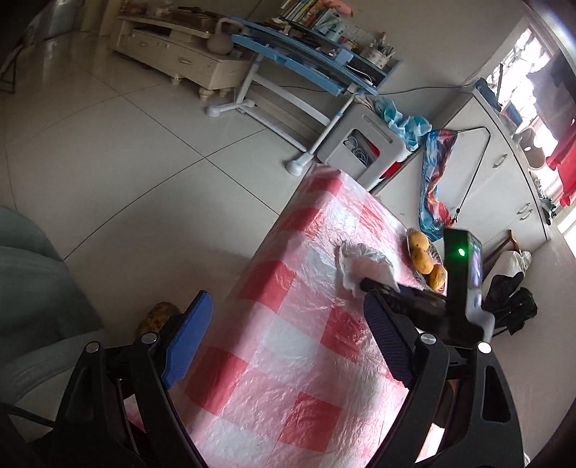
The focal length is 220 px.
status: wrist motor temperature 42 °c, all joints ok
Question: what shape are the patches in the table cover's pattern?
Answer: square

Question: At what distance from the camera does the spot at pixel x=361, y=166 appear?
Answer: around 107.0 cm

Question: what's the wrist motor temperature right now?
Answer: the wrist motor is at 42 °c.

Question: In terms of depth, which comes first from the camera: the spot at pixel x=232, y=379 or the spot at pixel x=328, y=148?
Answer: the spot at pixel x=232, y=379

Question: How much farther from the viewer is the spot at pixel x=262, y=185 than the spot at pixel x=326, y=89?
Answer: around 24.8 cm

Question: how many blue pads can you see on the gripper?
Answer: two blue pads

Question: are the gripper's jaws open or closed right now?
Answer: the jaws are open.

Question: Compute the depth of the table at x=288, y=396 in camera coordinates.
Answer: around 15.1 cm

